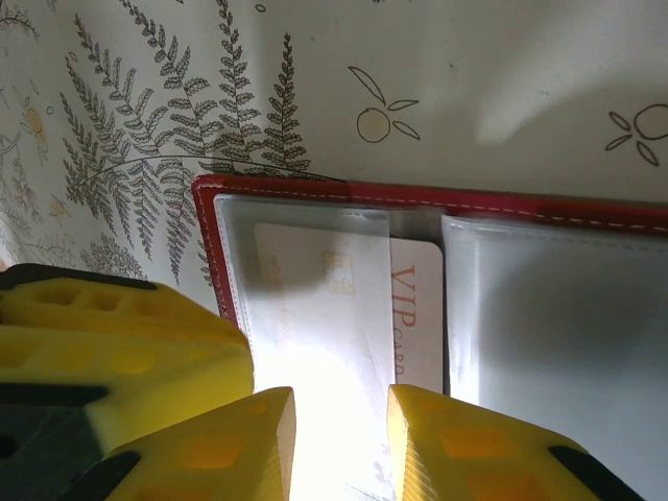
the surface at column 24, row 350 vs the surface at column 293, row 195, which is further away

The surface at column 293, row 195

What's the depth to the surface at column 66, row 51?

15 cm

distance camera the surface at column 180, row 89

13 cm

